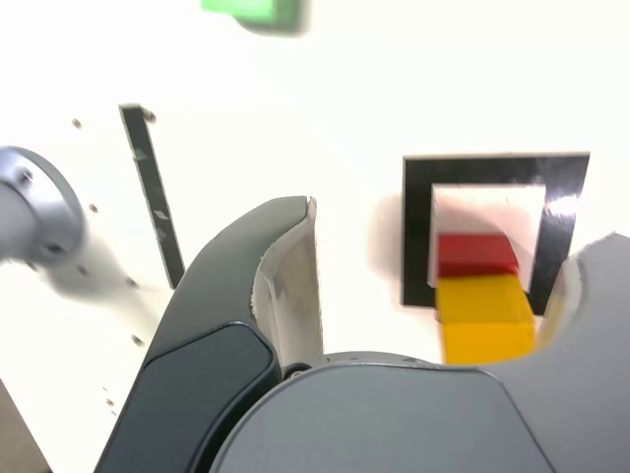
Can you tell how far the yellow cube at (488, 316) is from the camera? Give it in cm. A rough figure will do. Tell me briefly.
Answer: Relative to the camera, the yellow cube at (488, 316) sits at a depth of 17 centimetres.
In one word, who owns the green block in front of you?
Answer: Unknown
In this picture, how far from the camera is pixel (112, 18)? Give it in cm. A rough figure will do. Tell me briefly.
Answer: Pixel (112, 18) sits 24 centimetres from the camera.
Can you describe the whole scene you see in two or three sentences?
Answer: My gripper is over a bright white surface with colored blocks on it, including a red one and a yellow one near a black square outline and a green one at the top edge. To the left there is a slanted black strip, some small dark holes and part of a rounded gray object.
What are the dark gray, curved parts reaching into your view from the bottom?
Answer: My gripper's fingers
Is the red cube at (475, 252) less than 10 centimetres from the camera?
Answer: No
